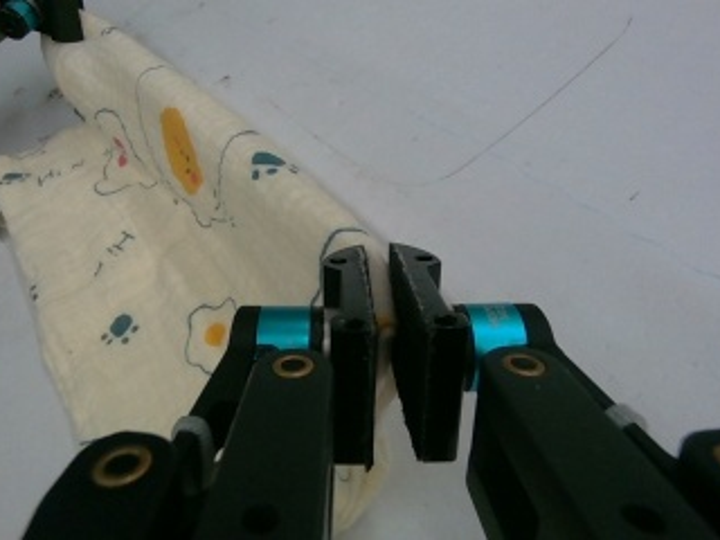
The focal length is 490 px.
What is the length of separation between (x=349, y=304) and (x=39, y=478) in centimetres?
16.0

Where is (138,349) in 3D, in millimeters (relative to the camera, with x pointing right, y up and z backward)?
(-87, -32, -187)

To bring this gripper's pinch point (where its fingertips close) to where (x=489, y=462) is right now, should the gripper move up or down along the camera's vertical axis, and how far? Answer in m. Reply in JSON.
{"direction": "down", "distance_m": 0.021}

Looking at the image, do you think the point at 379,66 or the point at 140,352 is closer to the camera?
the point at 140,352

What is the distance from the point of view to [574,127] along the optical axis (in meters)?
0.193

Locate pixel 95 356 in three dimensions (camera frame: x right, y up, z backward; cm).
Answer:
(-10.7, -3.5, -19.0)

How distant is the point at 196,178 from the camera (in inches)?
8.07

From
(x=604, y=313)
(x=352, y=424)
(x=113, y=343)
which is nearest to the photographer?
(x=352, y=424)

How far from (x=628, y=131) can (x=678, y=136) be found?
0.015m

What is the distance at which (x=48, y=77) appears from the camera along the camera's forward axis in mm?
367

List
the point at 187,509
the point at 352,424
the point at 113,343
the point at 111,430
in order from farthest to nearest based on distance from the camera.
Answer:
the point at 113,343
the point at 111,430
the point at 352,424
the point at 187,509

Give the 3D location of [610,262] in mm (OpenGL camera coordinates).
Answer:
(78, 2, -159)

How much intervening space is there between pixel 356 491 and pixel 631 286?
101 millimetres

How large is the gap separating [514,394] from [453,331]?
1.4cm

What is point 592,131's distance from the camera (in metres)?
0.189

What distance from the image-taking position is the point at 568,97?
0.664 feet

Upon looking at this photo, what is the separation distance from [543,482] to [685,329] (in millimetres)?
112

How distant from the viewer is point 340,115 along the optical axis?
23.7 cm

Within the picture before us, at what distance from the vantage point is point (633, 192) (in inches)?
6.71

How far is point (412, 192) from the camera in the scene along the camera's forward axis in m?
0.197

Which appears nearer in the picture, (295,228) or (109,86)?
(295,228)

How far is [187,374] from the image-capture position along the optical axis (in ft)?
0.571

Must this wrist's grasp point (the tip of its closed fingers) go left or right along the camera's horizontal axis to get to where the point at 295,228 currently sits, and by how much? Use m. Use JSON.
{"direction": "left", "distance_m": 0.021}

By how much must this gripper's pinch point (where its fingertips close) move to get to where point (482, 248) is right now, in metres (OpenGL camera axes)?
(0.042, 0.014, -0.061)

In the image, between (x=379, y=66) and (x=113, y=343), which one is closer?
(x=113, y=343)

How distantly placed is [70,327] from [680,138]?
0.813 feet

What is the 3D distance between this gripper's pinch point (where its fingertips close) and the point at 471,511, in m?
0.066
